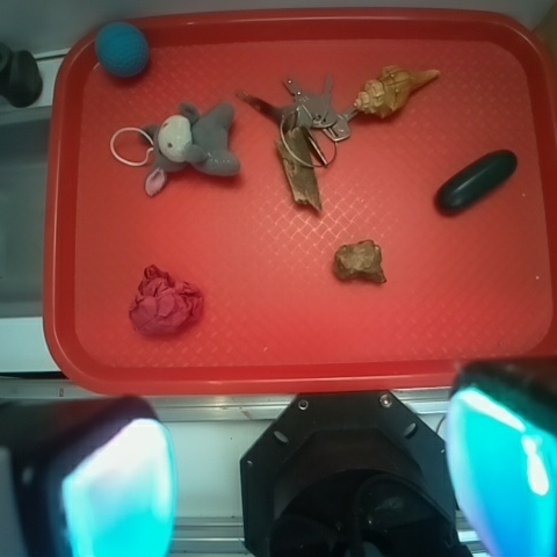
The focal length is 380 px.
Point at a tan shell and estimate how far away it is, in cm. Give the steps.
Location: (395, 86)
Edges: (382, 73), (407, 102)
Size in the image = sqrt((407 - 382)^2 + (102 - 73)^2) = 38 px
Physical size ≈ 3.3 cm
Depth = focal length * physical size / size in the image = 380 * 3.3 / 38 = 33.0 cm
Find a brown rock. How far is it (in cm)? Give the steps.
Location: (359, 261)
Edges: (333, 262), (381, 262)
Size in the image = 381 - 333 = 48 px
Physical size ≈ 3.7 cm
Depth = focal length * physical size / size in the image = 380 * 3.7 / 48 = 29.3 cm
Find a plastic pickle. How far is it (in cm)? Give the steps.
Location: (476, 181)
Edges: (437, 207), (513, 154)
Size in the image = sqrt((513 - 437)^2 + (207 - 154)^2) = 93 px
Physical size ≈ 7.8 cm
Depth = focal length * physical size / size in the image = 380 * 7.8 / 93 = 31.9 cm
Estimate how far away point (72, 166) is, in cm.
31.3
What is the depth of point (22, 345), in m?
0.311
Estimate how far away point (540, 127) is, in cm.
32.2
